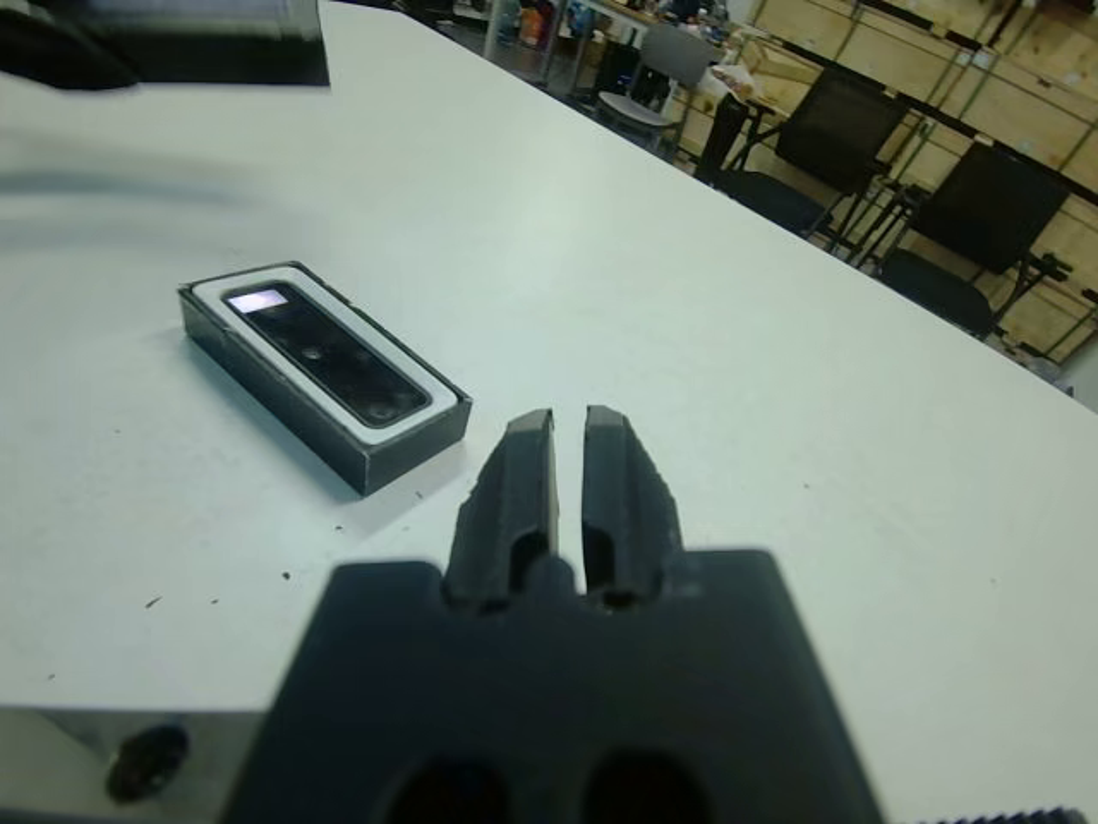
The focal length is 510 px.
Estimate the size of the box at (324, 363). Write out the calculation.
Actual span ≈ 10.7 cm
Endpoints: (227, 275), (428, 458)
Apparent span = √((428 - 227)² + (458 - 275)²) = 272 px
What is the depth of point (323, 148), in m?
0.36
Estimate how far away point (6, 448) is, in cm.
14.5
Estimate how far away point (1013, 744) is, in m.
0.18
